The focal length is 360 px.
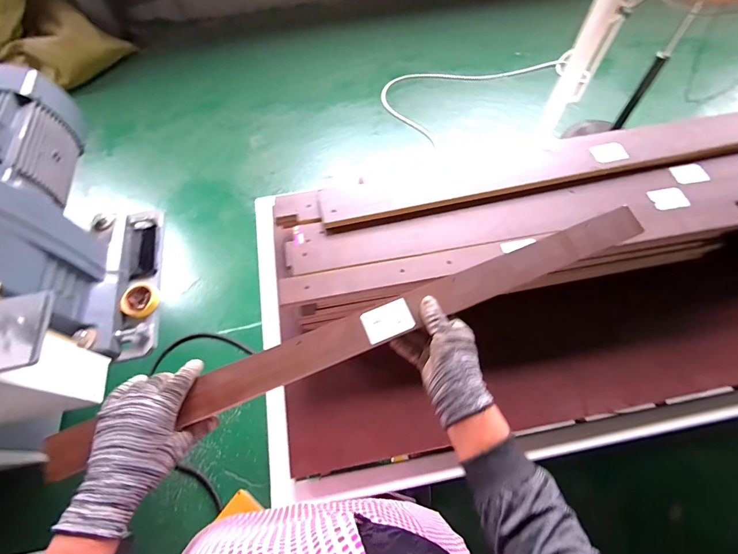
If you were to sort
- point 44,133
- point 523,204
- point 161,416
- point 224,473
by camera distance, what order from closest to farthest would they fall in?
point 161,416, point 523,204, point 44,133, point 224,473

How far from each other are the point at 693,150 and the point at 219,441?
5.510ft

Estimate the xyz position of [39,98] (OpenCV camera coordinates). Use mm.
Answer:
(-880, -477, 963)

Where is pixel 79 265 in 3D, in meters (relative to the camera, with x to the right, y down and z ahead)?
(-0.731, -0.030, 0.910)

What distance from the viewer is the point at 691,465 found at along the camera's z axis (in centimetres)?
137.3

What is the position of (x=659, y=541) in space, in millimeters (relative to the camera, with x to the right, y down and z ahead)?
(1154, 1048, 1433)

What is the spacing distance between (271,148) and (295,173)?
0.793 ft

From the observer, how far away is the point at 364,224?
2.331ft

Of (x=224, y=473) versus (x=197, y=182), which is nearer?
(x=224, y=473)

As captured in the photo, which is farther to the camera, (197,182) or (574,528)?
(197,182)

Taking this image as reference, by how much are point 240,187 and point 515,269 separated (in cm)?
180.7

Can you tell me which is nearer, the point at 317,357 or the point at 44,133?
the point at 317,357

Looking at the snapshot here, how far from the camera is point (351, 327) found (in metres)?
0.468

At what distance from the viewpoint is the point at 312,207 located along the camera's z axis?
2.435 ft

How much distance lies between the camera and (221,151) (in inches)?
82.89

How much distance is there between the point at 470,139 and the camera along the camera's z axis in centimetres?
218.3

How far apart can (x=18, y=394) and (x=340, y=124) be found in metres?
1.973

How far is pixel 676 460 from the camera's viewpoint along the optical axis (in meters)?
1.417

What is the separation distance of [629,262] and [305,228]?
661 millimetres

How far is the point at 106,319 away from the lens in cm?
94.4

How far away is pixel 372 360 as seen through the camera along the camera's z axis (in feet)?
2.274

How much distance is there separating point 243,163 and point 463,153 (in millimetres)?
1275

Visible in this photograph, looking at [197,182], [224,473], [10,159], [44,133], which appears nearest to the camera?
[10,159]
